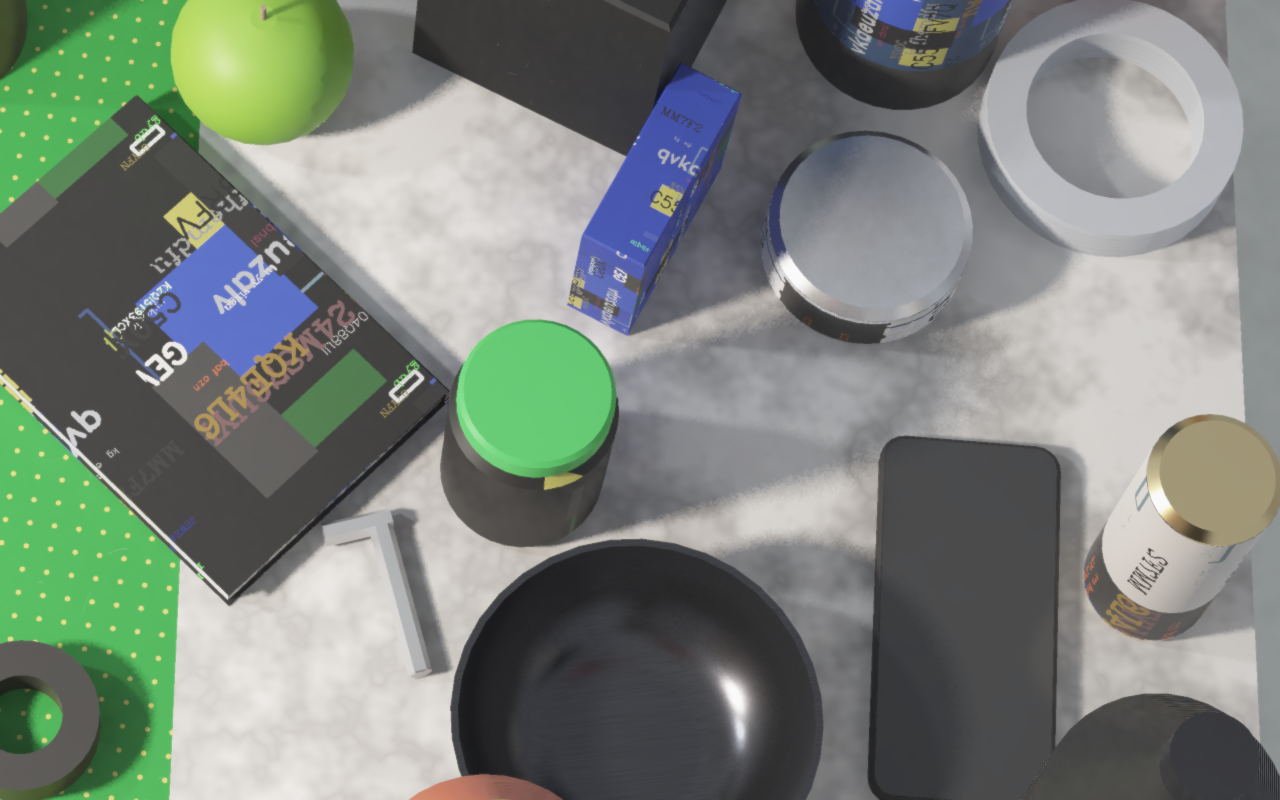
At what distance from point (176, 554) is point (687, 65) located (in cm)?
29.9

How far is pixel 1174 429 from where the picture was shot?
63.22 inches

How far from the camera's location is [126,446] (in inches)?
66.47

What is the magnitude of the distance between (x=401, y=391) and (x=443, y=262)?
67mm

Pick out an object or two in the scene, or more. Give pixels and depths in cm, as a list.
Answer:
- phone [963,619]: 170.3 cm
- jar [529,433]: 161.7 cm

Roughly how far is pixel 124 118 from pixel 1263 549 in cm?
90.5

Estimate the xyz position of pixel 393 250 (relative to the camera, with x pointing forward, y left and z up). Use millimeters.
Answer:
(1744, 102, 62)

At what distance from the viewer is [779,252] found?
67.87 inches

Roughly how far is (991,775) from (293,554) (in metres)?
0.294

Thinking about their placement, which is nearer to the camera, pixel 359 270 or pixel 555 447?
pixel 555 447

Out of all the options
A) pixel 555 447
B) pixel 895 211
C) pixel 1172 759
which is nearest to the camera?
pixel 1172 759

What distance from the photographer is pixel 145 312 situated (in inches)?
67.27

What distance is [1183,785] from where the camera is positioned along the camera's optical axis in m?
1.370

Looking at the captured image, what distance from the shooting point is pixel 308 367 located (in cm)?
170.7

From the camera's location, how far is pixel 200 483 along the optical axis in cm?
168.6

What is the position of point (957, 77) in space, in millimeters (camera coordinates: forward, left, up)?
(1769, -134, 136)

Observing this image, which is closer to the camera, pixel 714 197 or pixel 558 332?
pixel 558 332

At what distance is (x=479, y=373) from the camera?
1.623 m
